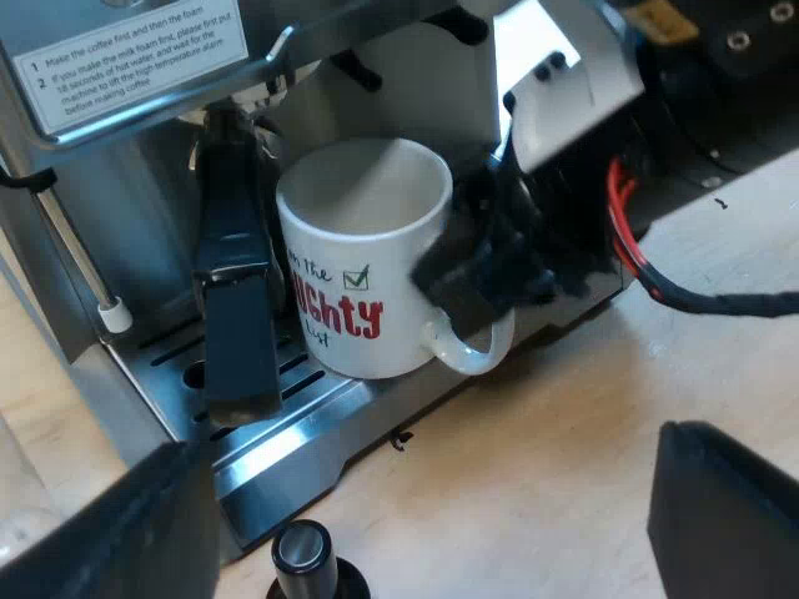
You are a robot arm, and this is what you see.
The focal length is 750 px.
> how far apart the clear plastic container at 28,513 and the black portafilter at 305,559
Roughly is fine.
approx. 15 centimetres
